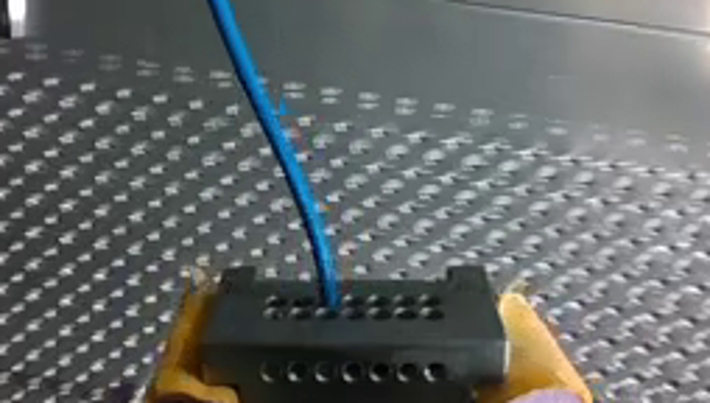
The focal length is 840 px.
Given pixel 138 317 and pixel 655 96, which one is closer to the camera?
pixel 655 96

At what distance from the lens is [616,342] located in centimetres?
47.6

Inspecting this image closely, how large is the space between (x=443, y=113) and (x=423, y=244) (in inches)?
2.94

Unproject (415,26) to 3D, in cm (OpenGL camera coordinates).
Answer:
(3.1, 8.9, -43.1)

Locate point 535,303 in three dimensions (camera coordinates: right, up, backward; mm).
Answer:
(101, -57, -472)

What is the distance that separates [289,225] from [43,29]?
168 mm

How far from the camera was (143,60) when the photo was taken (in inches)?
17.63

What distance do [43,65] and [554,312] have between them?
312 millimetres

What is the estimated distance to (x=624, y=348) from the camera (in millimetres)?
476

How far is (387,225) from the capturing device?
46.5 cm

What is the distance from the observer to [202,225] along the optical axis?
1.556 ft

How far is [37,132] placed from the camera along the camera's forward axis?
46.6 centimetres

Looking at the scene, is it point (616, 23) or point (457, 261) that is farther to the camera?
point (457, 261)

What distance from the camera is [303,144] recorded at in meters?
0.455

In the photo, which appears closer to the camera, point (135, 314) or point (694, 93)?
point (694, 93)

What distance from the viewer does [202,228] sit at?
47.5cm

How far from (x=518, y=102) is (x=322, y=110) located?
4.04 inches

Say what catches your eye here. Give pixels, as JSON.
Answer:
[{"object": "connector", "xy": [353, 340]}]
